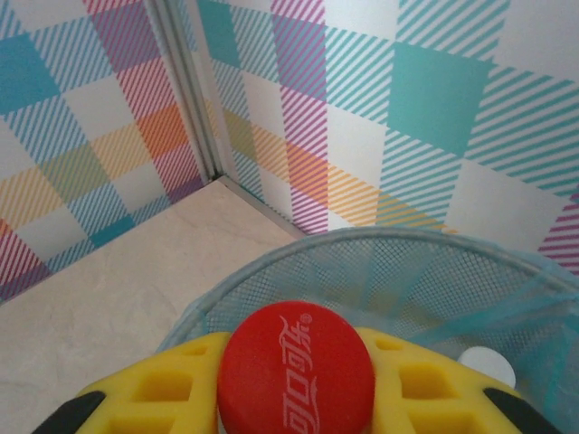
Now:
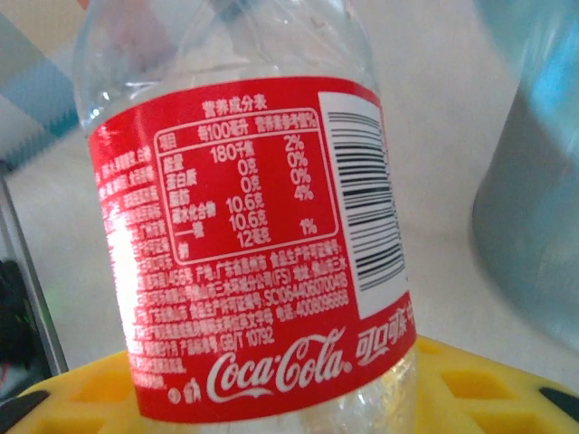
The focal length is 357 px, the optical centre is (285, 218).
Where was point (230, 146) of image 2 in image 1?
out of view
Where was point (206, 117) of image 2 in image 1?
out of view
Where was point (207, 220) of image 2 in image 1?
out of view
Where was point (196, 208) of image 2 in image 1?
out of view
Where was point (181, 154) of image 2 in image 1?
out of view
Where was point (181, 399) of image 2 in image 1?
moved
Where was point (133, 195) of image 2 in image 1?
out of view
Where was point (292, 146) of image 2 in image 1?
out of view
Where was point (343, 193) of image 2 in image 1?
out of view
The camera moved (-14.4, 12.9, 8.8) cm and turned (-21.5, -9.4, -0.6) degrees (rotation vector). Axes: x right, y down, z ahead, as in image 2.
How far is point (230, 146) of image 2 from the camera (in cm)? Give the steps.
Same point in image 1: out of view, so can't triangulate
Estimated depth ≈ 5.1 cm
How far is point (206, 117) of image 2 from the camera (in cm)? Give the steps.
Same point in image 1: out of view, so can't triangulate
Estimated depth ≈ 5.2 cm
